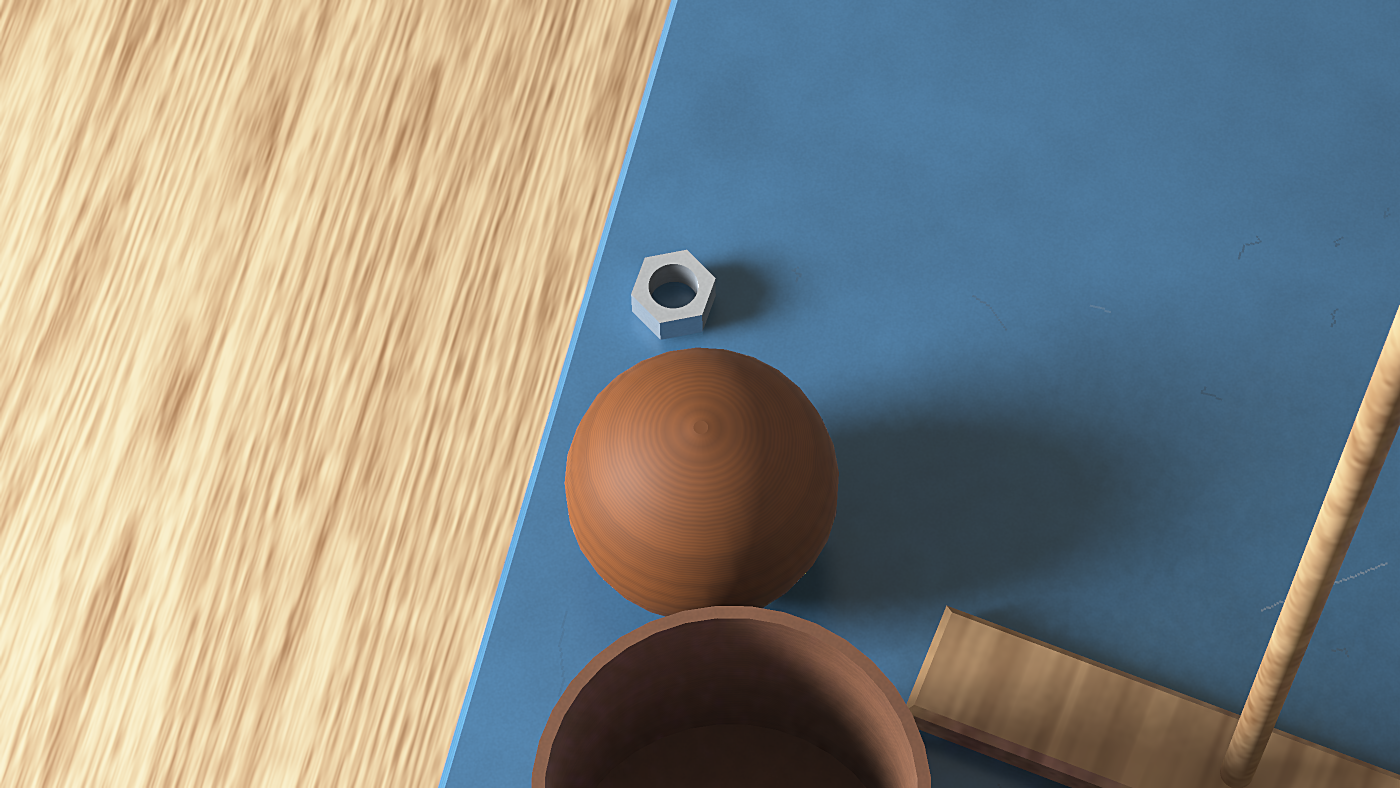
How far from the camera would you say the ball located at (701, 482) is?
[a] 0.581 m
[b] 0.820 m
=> [b] 0.820 m
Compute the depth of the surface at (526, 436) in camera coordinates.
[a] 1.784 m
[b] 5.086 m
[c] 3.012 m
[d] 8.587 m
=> [a] 1.784 m
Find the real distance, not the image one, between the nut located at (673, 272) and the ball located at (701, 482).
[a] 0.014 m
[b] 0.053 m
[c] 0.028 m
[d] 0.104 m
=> [d] 0.104 m
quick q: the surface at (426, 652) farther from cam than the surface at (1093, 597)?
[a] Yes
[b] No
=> [a] Yes
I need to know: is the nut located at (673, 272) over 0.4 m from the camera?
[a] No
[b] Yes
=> [b] Yes
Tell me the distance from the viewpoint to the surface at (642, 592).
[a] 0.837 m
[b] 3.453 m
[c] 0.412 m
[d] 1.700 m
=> [a] 0.837 m
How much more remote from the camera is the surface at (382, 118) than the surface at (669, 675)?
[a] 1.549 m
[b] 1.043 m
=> [b] 1.043 m
